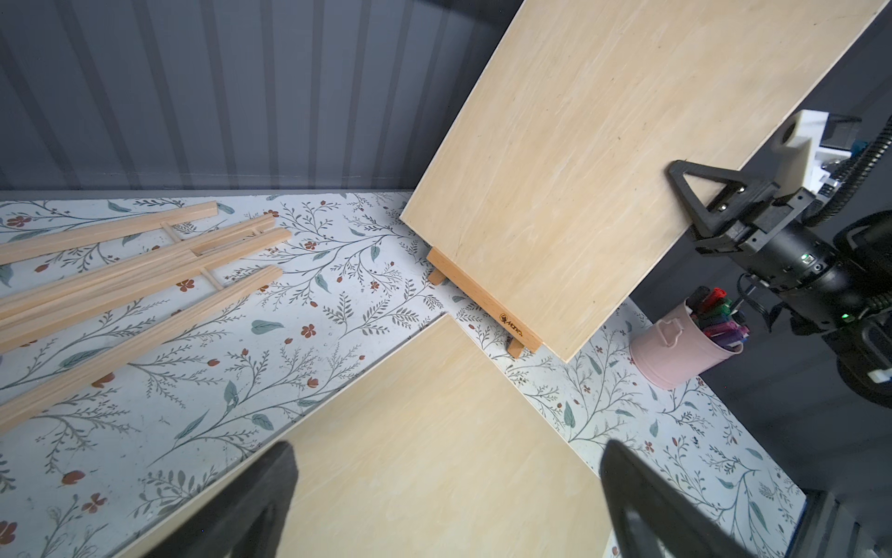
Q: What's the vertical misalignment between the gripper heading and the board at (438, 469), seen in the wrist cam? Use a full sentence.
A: The gripper's vertical error to the board at (438, 469), expressed in its own frame, is 0.22 metres down.
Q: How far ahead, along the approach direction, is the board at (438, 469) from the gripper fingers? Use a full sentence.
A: For the fingertips to be even with the board at (438, 469), the arm must advance 0.14 metres.
